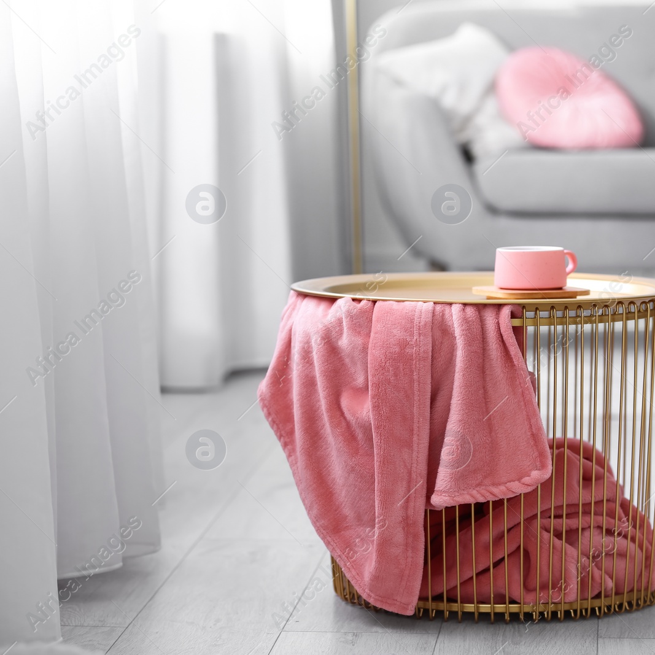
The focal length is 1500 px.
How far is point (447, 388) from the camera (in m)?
1.706
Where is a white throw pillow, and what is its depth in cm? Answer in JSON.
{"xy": [450, 70], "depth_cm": 363.9}
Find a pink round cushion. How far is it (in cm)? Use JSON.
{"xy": [565, 101], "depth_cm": 357.7}
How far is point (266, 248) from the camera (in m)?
3.310
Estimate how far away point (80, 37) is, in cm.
192.8
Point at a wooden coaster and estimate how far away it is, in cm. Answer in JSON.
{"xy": [530, 293], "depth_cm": 175.6}
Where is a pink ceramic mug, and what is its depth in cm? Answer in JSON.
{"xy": [533, 267], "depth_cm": 176.5}
